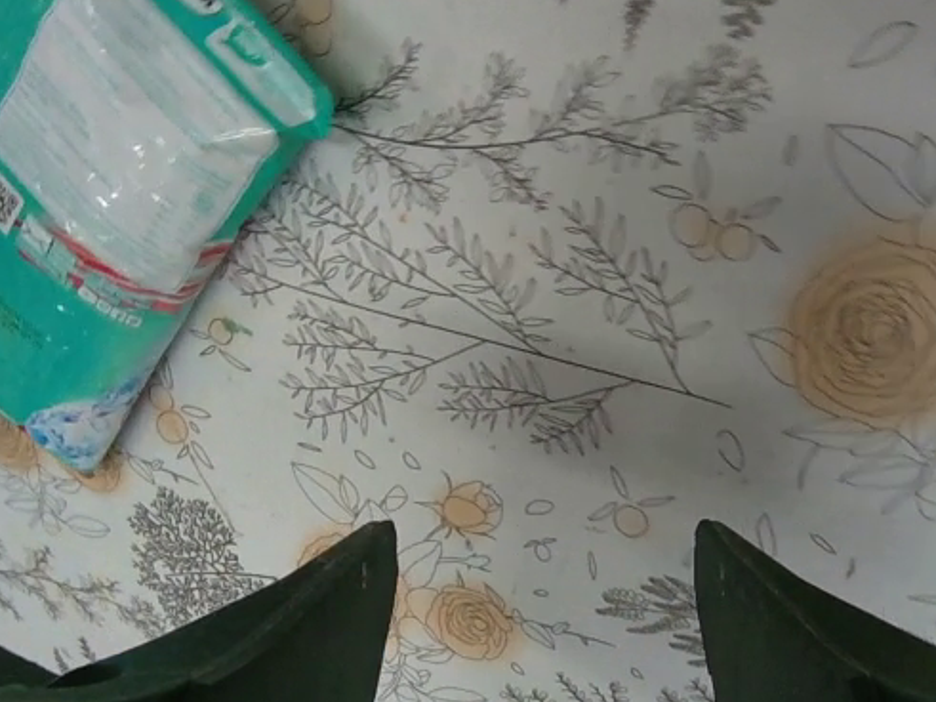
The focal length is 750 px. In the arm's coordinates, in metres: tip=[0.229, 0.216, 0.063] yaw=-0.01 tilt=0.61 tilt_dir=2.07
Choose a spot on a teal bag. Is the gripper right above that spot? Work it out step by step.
Teal bag: at (122, 113)
Where the gripper would land: (608, 453)
Error right in the picture ≈ -0.109 m
Error up in the picture ≈ 0.082 m
Picture right, in the arm's axes = (cos(yaw), sin(yaw)) = (cos(-0.01), sin(-0.01)) = (1.000, -0.010)
Picture up, in the arm's axes = (-sin(yaw), cos(yaw)) = (0.010, 1.000)
Move = error right × picture right + error up × picture up = -0.109 × (1.000, -0.010) + 0.082 × (0.010, 1.000) = (-0.108, 0.083) m
New position = tip + move = (0.229, 0.216) + (-0.108, 0.083) = (0.121, 0.299) m
Length of the move = √((-0.108)² + 0.083²) = 0.136 m
Lined up (within 0.02 m)? 0.136 ≥ 0.02, so no
